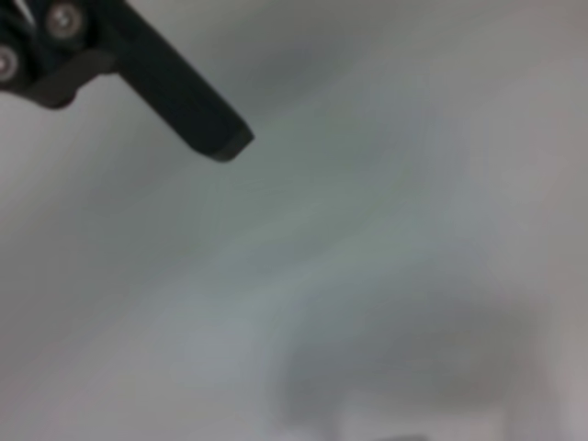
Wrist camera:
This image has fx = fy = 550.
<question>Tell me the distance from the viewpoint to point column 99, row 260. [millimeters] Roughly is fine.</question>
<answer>223</answer>
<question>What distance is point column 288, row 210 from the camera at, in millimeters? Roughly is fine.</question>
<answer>215</answer>
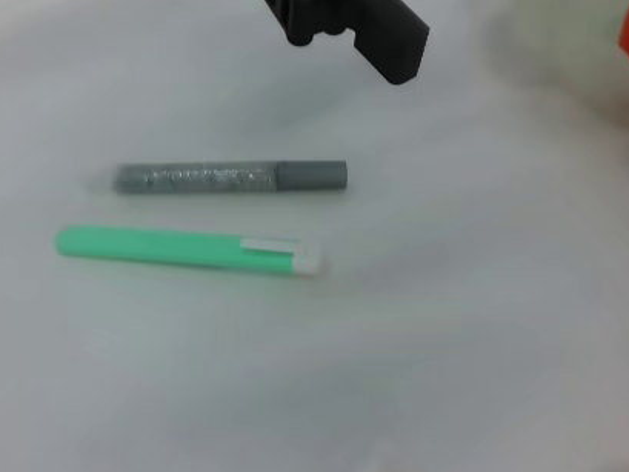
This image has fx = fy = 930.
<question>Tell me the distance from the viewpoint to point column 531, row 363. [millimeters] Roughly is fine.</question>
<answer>366</answer>
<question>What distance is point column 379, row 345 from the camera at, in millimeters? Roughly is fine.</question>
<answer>377</answer>
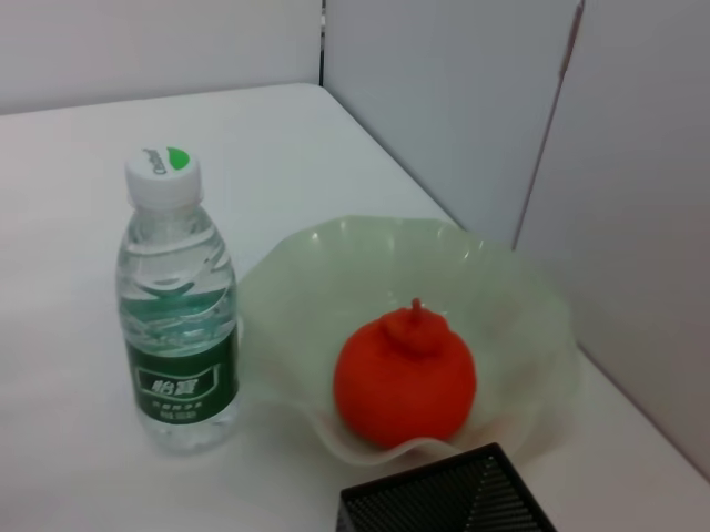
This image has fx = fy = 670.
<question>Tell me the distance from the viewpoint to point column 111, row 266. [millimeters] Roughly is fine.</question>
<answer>519</answer>
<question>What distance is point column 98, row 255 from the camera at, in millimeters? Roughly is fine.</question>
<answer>529</answer>
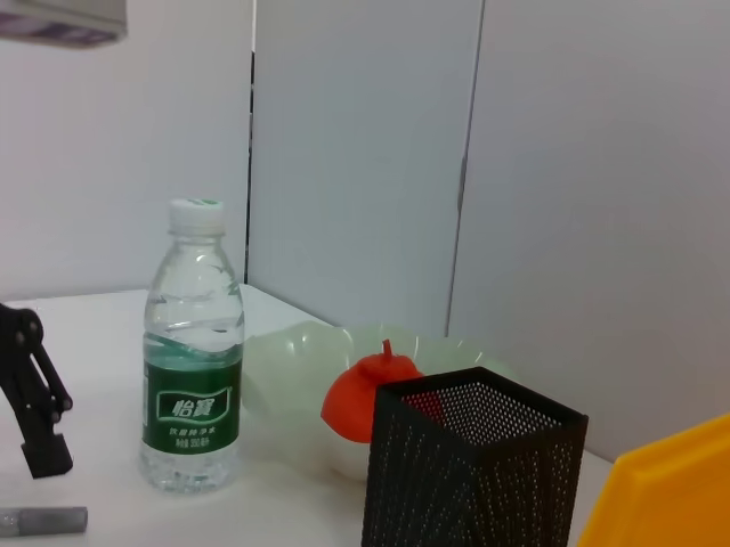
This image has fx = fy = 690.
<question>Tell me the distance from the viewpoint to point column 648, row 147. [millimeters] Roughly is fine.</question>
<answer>477</answer>
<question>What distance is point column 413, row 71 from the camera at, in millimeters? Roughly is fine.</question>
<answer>658</answer>
